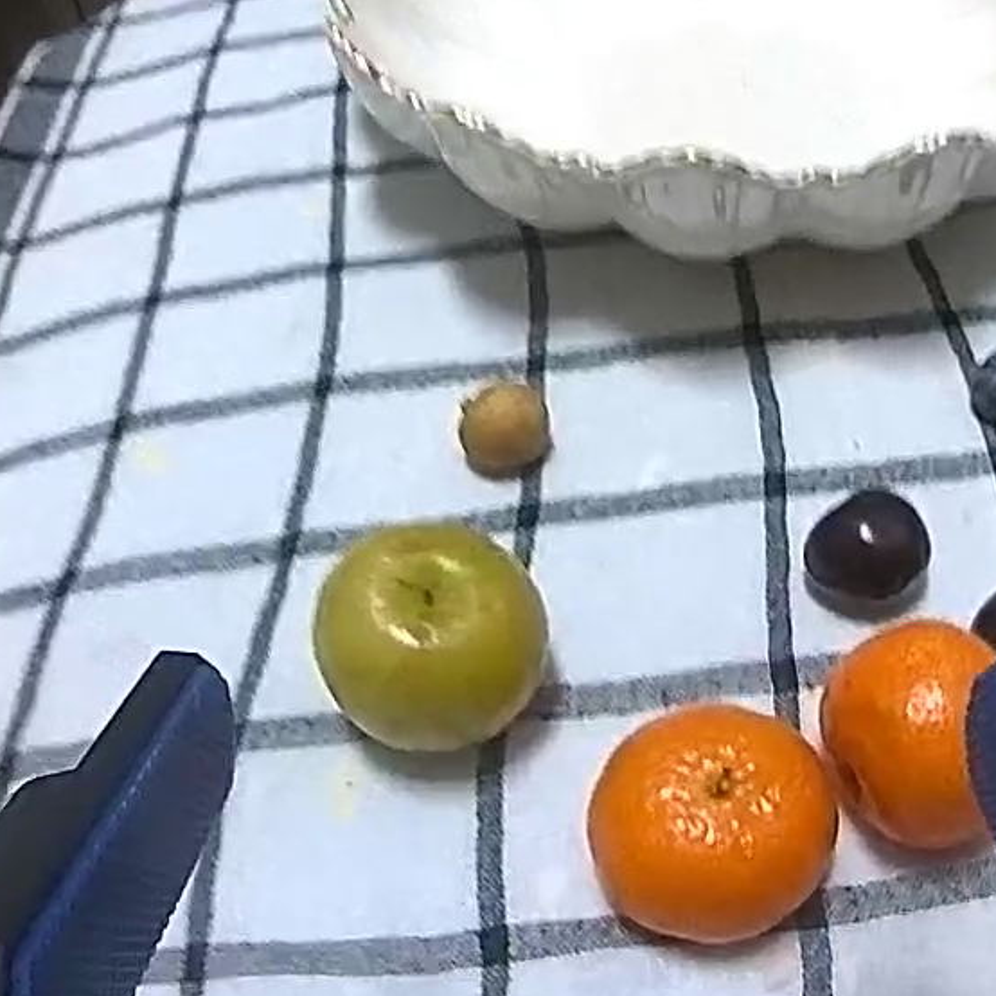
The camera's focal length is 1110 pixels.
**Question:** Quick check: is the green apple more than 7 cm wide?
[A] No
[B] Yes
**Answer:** A

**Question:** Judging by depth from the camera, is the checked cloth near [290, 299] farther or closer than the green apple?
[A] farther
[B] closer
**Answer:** A

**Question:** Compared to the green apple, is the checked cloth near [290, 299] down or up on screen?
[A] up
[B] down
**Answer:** A

